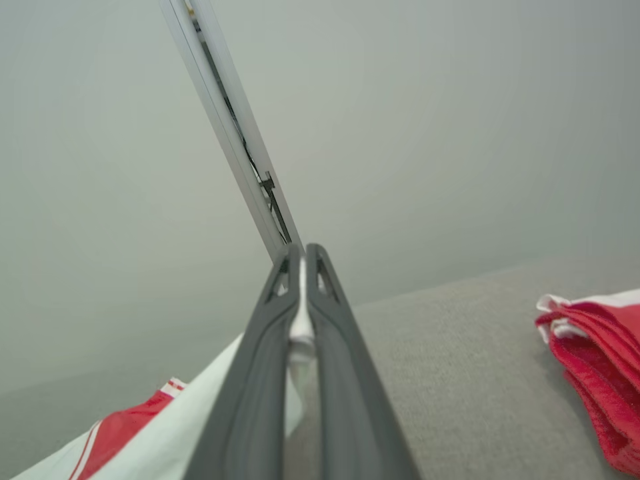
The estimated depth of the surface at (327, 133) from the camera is 59 cm.
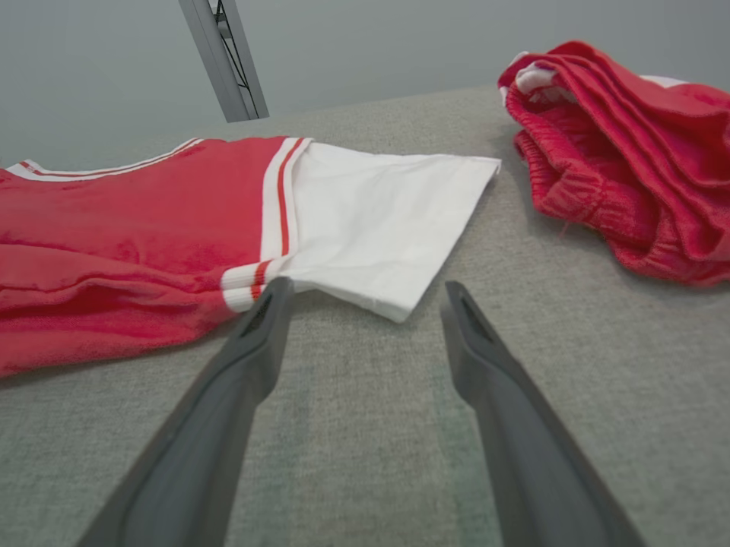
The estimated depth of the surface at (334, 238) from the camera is 17 cm.
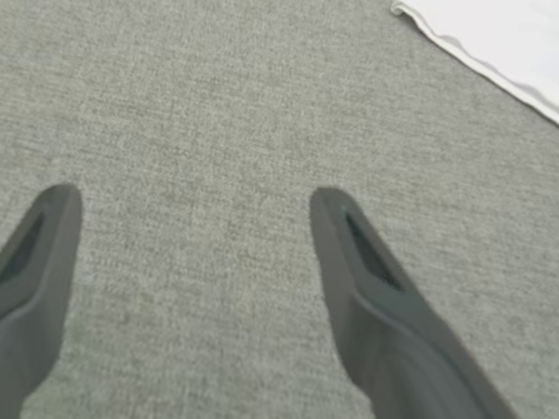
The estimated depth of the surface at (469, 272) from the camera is 16 cm.
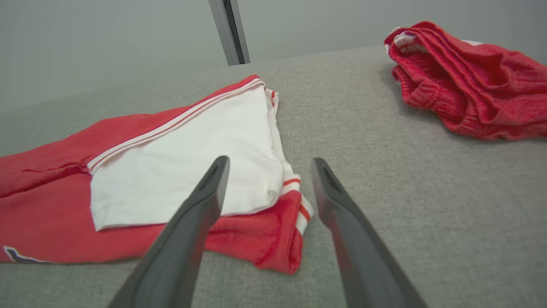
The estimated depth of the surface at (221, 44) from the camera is 62 cm.
